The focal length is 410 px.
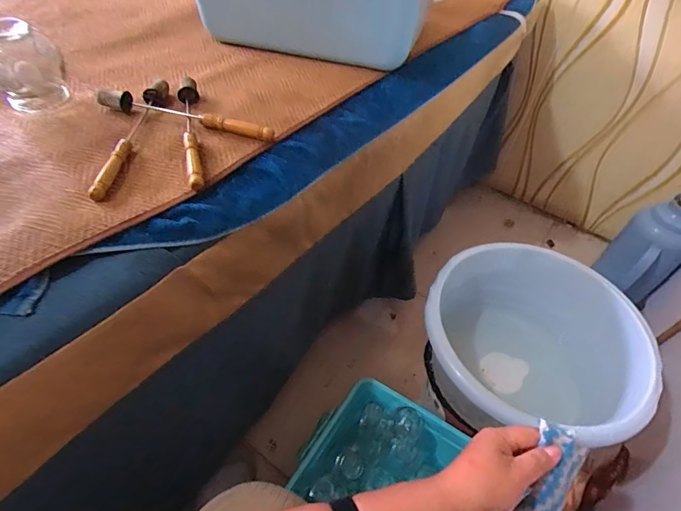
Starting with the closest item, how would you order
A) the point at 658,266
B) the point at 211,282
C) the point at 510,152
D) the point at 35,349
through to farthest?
the point at 35,349 < the point at 211,282 < the point at 658,266 < the point at 510,152

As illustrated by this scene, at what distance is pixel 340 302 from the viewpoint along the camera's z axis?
0.93 metres

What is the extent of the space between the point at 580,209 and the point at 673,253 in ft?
1.33

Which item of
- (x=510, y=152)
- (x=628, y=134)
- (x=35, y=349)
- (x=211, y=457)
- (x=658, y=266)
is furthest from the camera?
(x=510, y=152)

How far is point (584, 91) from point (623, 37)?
15.1cm

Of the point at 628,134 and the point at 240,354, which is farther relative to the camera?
the point at 628,134

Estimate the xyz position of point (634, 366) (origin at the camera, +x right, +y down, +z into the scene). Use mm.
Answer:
(436, 164, 614)

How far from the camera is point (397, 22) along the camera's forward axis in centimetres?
65.7

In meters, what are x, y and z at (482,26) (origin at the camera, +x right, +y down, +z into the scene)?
(0.296, -0.478, 0.865)

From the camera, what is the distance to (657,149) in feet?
3.72

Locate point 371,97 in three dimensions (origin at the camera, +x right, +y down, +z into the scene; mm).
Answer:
(49, -249, 655)

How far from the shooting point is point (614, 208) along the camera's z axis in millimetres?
1276

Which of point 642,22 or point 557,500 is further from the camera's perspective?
point 642,22

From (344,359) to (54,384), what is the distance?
27.84 inches

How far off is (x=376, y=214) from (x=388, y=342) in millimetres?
387

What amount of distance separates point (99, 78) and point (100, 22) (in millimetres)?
196

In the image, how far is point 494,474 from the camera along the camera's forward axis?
14.47 inches

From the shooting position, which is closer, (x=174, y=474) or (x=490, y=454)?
(x=490, y=454)

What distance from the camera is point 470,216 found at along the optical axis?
1.35m

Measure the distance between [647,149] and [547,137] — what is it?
0.26 metres

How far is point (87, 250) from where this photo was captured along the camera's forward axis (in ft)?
1.32

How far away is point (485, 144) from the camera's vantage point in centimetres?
126.5

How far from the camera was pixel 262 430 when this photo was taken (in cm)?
92.2
